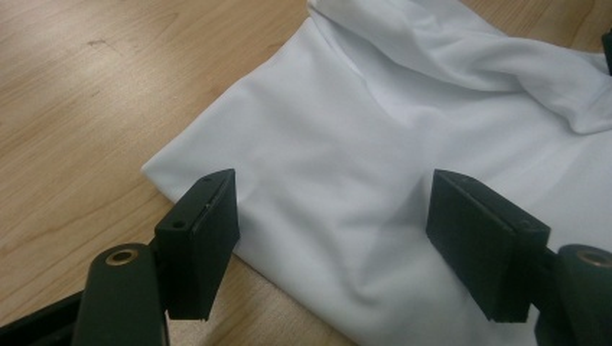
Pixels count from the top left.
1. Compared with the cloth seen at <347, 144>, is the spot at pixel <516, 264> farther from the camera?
no
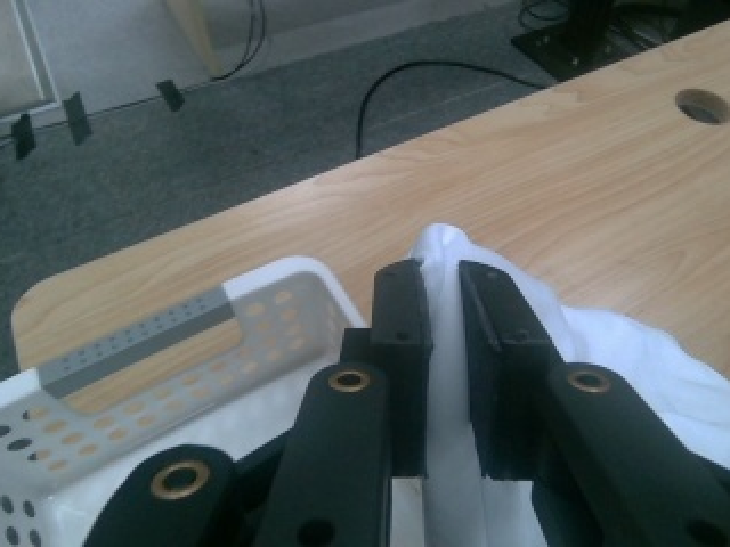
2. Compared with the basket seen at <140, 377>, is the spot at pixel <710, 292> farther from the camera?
yes
